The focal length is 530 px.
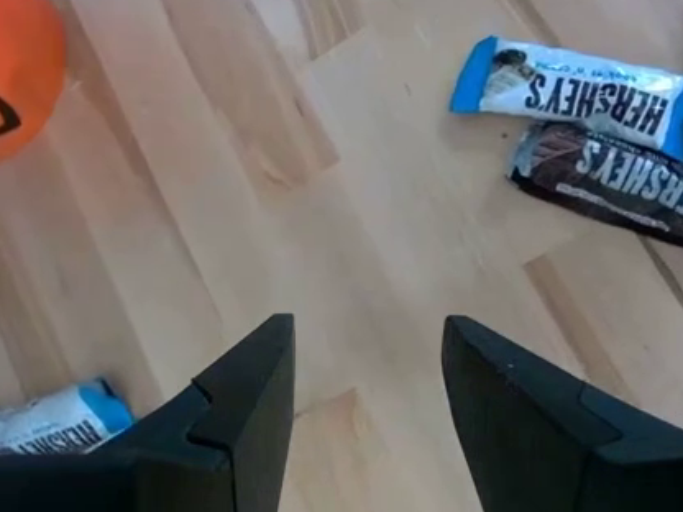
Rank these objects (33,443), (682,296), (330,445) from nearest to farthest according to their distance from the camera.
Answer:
1. (682,296)
2. (330,445)
3. (33,443)

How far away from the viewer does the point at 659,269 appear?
0.209m

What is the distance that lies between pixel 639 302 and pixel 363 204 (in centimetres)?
11.9

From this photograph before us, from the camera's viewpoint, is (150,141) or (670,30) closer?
(670,30)

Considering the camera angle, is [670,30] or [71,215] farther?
[71,215]

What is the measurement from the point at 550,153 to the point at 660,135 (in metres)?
0.039

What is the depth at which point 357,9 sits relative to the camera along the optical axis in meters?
0.246

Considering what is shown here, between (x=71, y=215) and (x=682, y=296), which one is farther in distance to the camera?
(x=71, y=215)

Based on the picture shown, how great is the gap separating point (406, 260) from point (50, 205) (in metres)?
0.195

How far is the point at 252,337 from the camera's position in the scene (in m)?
0.093

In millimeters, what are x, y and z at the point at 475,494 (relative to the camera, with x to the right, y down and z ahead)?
(55, 99, 222)

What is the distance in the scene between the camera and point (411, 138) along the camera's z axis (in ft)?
0.776

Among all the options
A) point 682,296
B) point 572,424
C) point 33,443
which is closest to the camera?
point 572,424

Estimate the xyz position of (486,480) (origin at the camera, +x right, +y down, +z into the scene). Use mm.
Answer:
(24, 36, 87)

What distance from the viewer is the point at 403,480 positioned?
230mm

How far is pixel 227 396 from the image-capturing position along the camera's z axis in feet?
0.233

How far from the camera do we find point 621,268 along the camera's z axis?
0.212 metres

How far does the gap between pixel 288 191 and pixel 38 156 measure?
14.8 centimetres

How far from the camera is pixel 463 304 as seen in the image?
0.227 m

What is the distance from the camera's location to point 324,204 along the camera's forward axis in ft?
0.805

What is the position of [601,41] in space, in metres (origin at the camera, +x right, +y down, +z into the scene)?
(0.106, -0.087, 0.218)

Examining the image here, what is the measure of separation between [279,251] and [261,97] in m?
0.075

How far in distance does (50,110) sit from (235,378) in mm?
273
